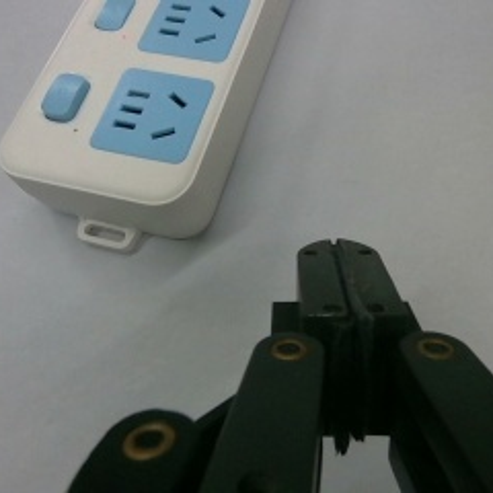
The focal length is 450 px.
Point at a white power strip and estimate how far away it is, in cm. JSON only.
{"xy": [118, 148], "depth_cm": 14.5}
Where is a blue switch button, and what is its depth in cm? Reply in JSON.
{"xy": [68, 87], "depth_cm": 15.3}
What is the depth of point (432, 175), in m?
0.17
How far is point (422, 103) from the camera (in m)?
0.18
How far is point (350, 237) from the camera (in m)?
0.16
